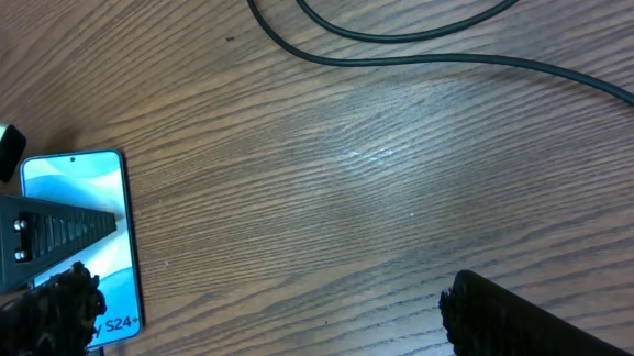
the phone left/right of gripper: left
